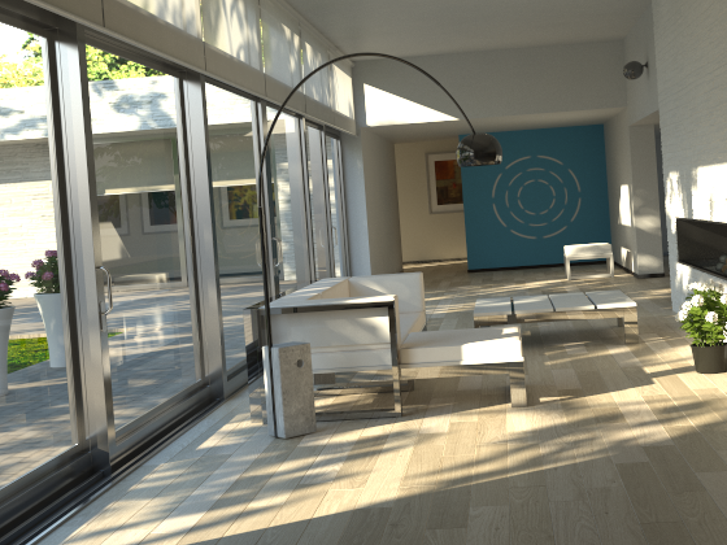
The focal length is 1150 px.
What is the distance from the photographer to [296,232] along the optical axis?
10.5 metres

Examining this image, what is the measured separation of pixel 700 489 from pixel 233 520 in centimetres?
179

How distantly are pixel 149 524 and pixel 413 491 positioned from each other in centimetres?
105

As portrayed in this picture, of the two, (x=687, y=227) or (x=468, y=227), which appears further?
(x=468, y=227)

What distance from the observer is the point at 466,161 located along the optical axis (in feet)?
22.5

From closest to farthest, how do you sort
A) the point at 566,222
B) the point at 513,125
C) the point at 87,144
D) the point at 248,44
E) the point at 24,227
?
the point at 24,227, the point at 87,144, the point at 248,44, the point at 513,125, the point at 566,222

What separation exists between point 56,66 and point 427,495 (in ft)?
8.66

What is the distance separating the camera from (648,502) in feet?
13.9

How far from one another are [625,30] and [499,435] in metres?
9.03

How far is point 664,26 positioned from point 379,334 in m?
4.92

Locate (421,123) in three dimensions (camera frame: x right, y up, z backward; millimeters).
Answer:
(759, 1950, -15011)

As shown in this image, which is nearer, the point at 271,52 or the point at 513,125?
the point at 271,52

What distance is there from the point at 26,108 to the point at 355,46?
8594 mm

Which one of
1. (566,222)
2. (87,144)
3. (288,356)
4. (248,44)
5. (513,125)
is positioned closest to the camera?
(87,144)

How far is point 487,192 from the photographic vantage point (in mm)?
18116

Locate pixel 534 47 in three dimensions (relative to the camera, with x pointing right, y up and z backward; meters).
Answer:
(2.18, 2.88, -14.52)

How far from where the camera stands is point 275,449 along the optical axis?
5762 mm

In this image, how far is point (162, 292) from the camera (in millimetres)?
6663

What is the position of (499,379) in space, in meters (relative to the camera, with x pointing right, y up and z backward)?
(0.87, -0.69, -7.39)

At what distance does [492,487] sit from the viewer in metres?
4.67

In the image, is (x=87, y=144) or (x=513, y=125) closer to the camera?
(x=87, y=144)

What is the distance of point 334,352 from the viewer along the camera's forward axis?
6.47 m

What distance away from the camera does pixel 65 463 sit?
17.4ft
